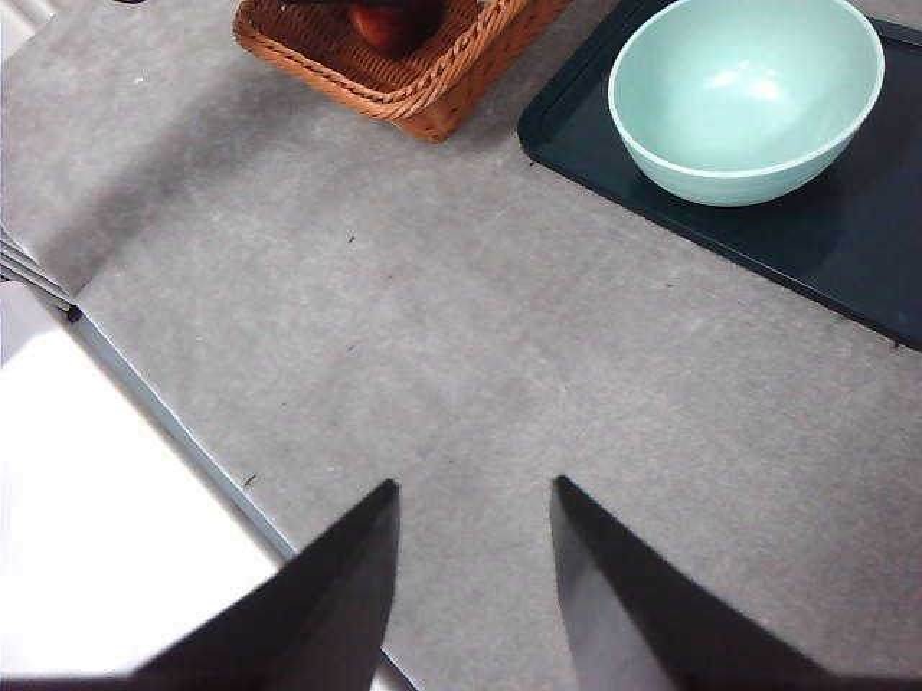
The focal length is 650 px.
With the wicker basket at x=427, y=89 as reference, answer right or left: where is the black tray at x=840, y=241 in the image?
right
To line up with the teal bowl at x=738, y=97, should the gripper head left or head right?
right
After a forward step of 60 cm, would the gripper's fingertips sit short of the wicker basket at x=427, y=89?
Nope
